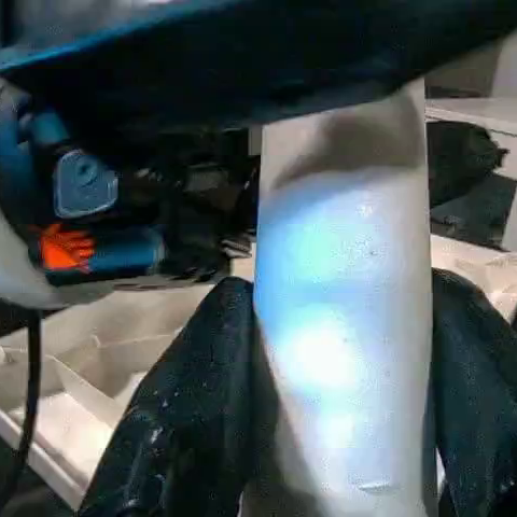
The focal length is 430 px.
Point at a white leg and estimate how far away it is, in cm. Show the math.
Location: (343, 263)
Edge pixels: (255, 300), (430, 300)
Size in pixels = 430 - 255 = 175 px
Actual size ~ 3.7 cm
Depth = focal length * actual size / size in pixels = 430 * 3.7 / 175 = 9.1 cm
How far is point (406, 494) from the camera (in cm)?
8.1
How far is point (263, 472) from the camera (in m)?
0.084
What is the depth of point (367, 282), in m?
0.084
